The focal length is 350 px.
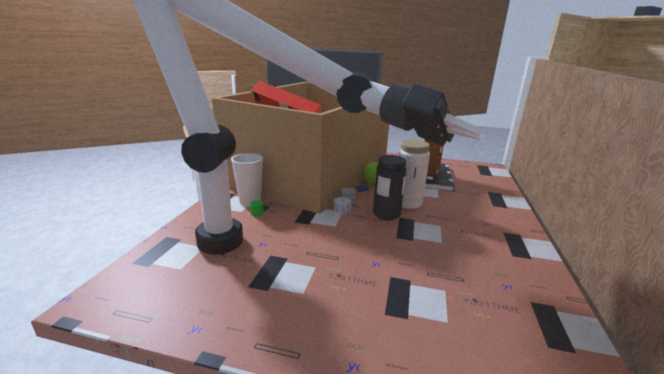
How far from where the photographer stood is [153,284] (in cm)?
54.7

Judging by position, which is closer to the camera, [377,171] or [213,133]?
[213,133]

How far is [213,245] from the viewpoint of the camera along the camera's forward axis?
612 mm

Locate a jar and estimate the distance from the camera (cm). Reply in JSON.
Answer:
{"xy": [414, 171], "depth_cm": 76.8}

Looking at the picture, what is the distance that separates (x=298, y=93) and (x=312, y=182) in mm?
451

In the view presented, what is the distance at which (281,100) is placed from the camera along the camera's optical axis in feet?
2.706

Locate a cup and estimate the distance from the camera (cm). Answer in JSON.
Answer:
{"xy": [248, 176], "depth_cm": 76.2}

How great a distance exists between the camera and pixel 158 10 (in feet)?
1.610

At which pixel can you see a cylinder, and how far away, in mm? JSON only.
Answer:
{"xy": [256, 208], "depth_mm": 750}

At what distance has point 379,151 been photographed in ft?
3.360

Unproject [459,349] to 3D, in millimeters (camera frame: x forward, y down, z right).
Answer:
(452, 210, 164)

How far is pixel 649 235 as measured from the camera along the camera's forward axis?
456 millimetres

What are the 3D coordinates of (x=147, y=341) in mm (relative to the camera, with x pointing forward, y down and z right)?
(447, 198, -236)

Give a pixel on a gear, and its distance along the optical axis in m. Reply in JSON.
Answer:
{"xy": [342, 205], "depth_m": 0.777}

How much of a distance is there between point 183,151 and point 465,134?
442 mm

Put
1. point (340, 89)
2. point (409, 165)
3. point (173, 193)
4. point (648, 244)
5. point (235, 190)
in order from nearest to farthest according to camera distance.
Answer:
point (648, 244) → point (340, 89) → point (409, 165) → point (235, 190) → point (173, 193)

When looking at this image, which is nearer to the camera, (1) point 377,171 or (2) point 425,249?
(2) point 425,249

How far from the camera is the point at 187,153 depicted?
21.88 inches

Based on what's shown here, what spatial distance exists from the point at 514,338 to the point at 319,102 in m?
0.864

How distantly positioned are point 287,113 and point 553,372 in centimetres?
60.4

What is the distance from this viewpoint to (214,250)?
2.023 feet
